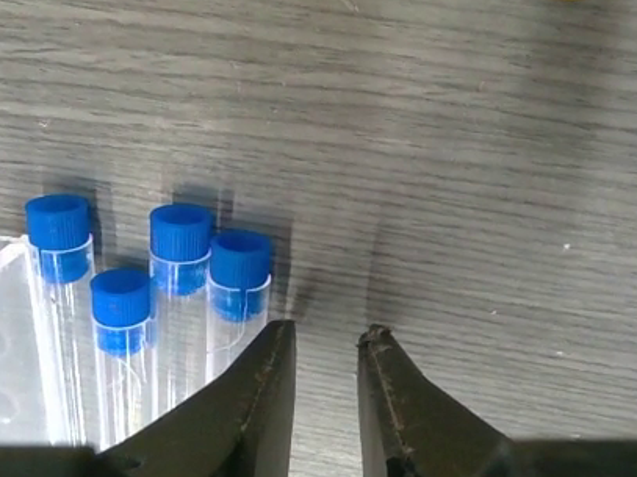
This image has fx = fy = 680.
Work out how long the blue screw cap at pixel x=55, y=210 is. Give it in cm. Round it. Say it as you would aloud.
Two centimetres
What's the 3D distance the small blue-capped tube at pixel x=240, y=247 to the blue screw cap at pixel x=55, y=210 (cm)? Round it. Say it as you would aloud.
Four centimetres
